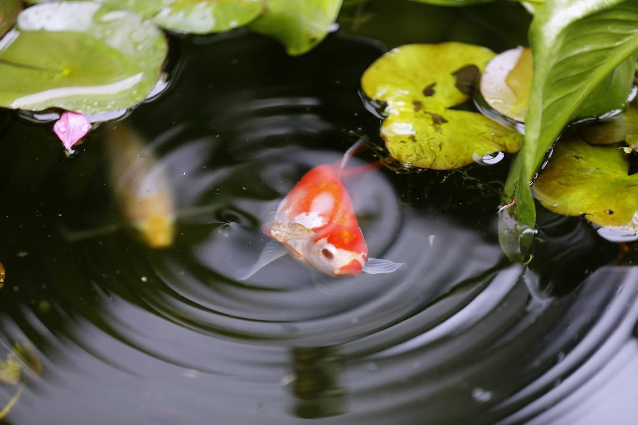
the depth at the debris on water near x=71, y=128? Roughly is fine. Spell it out.
Answer: Four hundred sixty-two millimetres.
What is the distance between the camera and the red and white koi fish near x=322, y=226? Roughly is fine. Spell it out.
Answer: Four hundred eight millimetres.
What distance separates the spot at pixel x=201, y=340 from the camera? Roughly is fine. Spell it out.
Answer: Three hundred ninety-four millimetres.
I need to know if the spot at pixel x=53, y=191 is closer than 200 millimetres to the camera. Yes or no?
Answer: No.
